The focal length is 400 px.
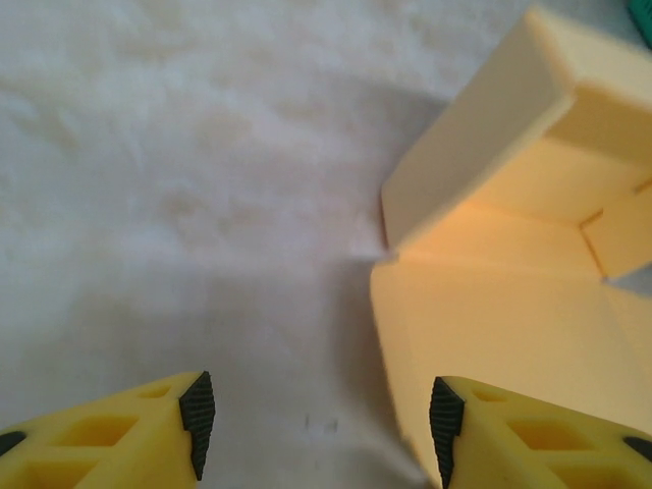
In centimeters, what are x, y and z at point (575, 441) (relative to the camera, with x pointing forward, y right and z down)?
(6.5, 4.2, 3.2)

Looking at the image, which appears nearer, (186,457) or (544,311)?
(186,457)

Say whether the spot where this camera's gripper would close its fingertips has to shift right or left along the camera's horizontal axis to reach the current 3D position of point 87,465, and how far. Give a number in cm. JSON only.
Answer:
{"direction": "left", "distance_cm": 3.4}

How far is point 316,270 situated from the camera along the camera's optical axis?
0.596ft

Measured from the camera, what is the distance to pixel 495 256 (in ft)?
0.724

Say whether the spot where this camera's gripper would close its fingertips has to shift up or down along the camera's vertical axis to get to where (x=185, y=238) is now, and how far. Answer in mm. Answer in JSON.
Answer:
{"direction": "up", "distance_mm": 38}

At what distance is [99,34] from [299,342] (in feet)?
0.607

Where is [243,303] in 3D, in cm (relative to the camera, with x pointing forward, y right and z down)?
(16.4, -3.1, 2.2)

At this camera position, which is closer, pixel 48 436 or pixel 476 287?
pixel 48 436

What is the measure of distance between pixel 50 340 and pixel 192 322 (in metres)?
0.047

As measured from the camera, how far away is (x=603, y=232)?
0.245 meters

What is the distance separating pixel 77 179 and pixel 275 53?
5.42 inches

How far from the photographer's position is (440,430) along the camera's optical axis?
8.8 cm

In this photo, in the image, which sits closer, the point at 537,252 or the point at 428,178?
the point at 428,178

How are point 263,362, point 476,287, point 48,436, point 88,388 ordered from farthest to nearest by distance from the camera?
point 476,287 → point 263,362 → point 88,388 → point 48,436

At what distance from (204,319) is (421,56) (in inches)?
9.69

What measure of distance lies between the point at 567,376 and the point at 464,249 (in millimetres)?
81

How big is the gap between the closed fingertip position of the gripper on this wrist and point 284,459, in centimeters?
6.5

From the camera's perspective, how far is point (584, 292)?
0.762ft

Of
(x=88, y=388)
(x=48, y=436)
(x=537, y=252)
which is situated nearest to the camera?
(x=48, y=436)

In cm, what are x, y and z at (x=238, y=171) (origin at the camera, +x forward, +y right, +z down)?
(19.2, -3.9, -3.7)

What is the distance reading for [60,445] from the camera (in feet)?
0.198

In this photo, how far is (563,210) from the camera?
0.242m

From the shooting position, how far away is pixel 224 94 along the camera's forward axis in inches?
8.33

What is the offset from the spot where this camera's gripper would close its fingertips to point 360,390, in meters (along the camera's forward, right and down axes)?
(0.069, 0.016, 0.024)

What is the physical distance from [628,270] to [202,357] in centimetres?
24.4

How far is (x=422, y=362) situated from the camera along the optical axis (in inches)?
6.91
